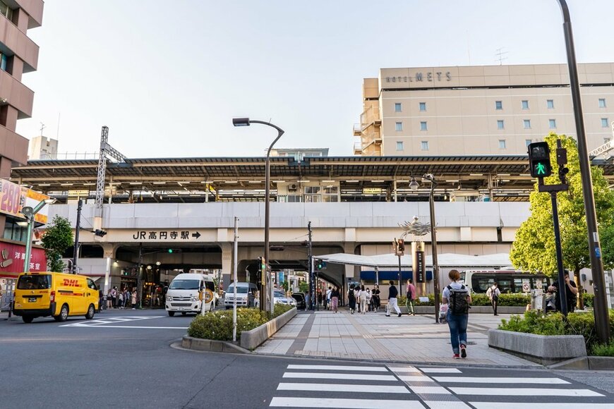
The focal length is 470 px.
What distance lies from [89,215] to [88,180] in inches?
238

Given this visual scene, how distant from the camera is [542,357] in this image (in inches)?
357

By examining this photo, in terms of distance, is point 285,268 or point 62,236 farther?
point 285,268

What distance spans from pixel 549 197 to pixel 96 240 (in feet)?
119

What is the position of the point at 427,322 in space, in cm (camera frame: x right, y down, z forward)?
(529, 519, 2072)

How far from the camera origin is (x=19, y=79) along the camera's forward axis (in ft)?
97.5

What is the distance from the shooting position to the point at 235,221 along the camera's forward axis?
11.7m

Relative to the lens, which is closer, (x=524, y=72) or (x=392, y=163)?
(x=392, y=163)

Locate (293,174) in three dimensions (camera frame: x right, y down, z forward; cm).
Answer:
(-132, -287, 4512)

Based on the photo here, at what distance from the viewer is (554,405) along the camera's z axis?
5.97 meters

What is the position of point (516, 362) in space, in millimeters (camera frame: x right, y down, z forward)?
(4146, 3139, 9344)

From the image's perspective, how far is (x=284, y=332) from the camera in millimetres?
15430

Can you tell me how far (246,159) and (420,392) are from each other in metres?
35.5

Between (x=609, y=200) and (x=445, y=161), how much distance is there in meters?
17.0

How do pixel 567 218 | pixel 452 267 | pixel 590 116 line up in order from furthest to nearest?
pixel 590 116, pixel 452 267, pixel 567 218

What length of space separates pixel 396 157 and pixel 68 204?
3276 cm

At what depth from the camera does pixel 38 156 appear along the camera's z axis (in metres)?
78.2

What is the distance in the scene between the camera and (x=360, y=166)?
139 feet

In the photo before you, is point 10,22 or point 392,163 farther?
point 392,163

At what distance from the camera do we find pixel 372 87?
69.6 m

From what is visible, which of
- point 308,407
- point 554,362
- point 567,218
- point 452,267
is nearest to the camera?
point 308,407

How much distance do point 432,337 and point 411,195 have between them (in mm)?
34462

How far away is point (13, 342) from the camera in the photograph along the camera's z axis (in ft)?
38.6
